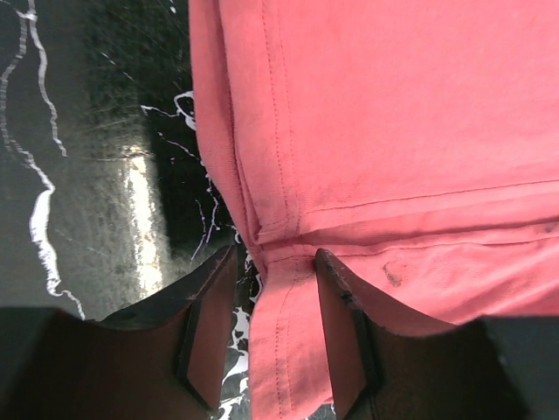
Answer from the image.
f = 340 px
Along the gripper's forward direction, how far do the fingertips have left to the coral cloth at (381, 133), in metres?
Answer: 0.049
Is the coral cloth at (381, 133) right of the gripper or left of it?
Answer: right
